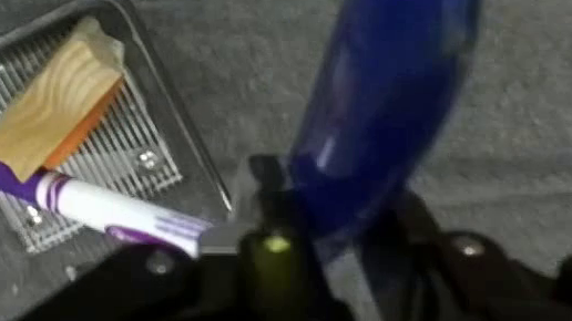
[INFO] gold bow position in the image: not found
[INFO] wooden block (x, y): x=57, y=104
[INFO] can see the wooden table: no
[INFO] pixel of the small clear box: no small clear box in view
